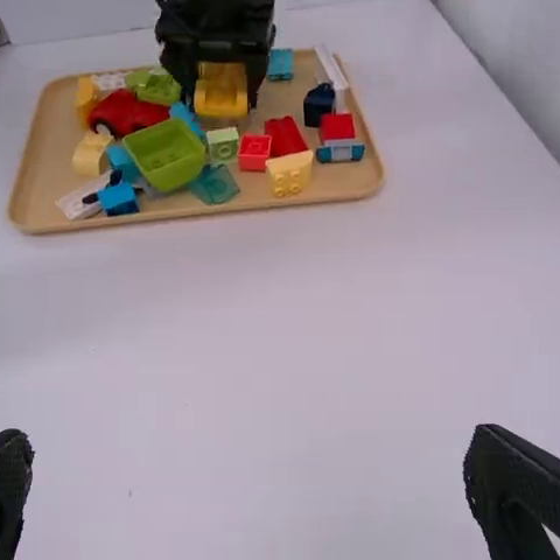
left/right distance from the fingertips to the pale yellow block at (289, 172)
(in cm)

3.7 centimetres right

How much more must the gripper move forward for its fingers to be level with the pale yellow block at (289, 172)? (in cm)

36.8 centimetres

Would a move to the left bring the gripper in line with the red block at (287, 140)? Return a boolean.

false

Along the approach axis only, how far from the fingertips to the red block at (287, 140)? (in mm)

418 millimetres

